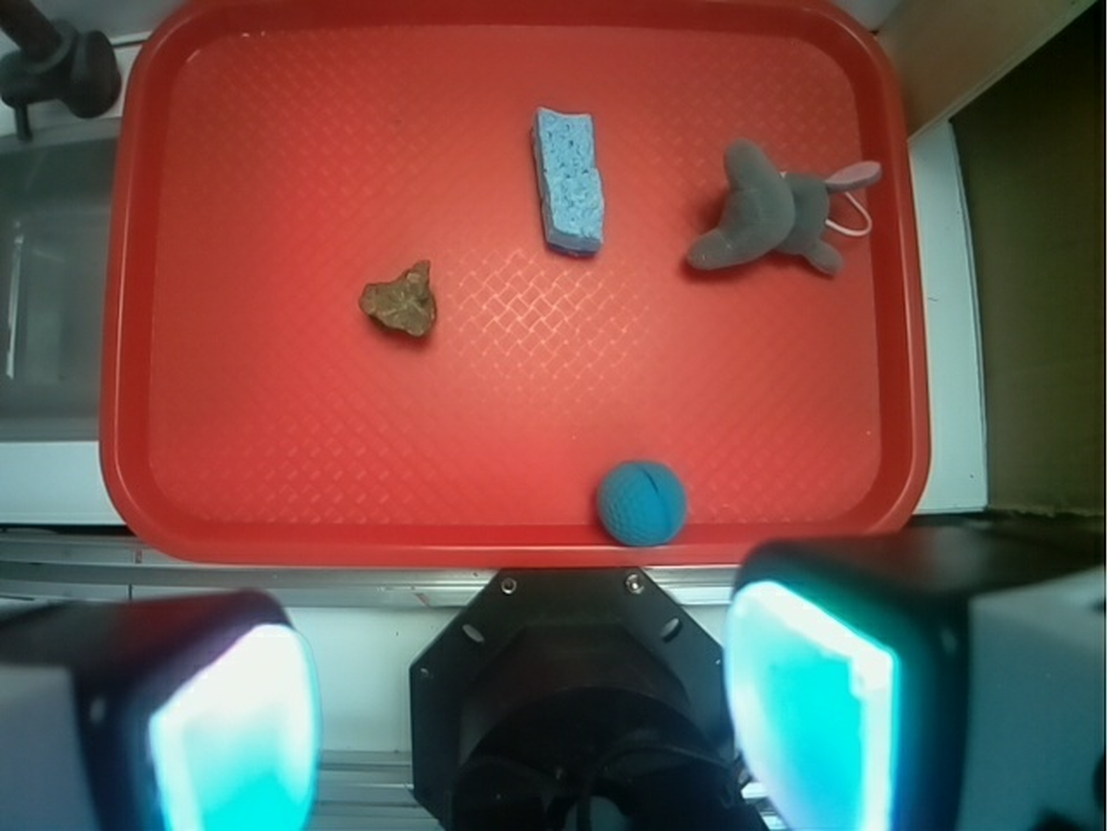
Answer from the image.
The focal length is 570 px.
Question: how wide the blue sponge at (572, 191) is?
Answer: Approximately 30 mm.

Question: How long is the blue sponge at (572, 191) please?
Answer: Approximately 70 mm.

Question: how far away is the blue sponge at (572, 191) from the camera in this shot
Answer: Approximately 271 mm.

